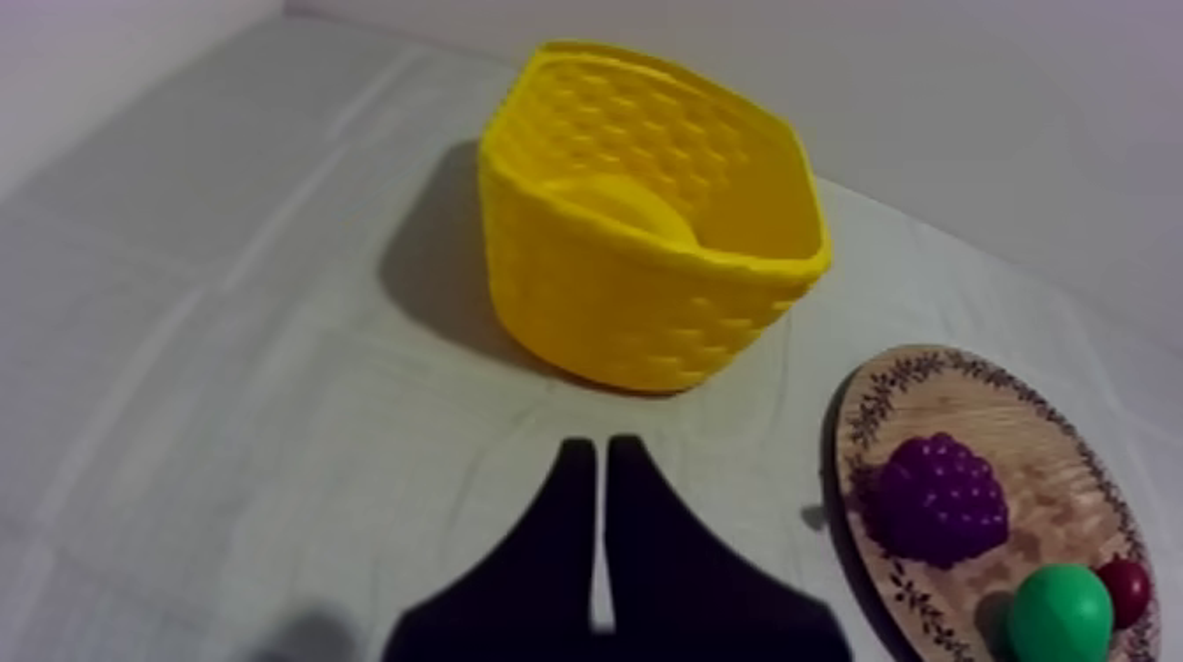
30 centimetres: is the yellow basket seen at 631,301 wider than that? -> no
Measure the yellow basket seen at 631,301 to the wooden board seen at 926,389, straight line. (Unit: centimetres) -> 27.4 centimetres
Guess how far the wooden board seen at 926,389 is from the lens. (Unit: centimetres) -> 46.1 centimetres
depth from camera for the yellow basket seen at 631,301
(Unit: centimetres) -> 32.6 centimetres
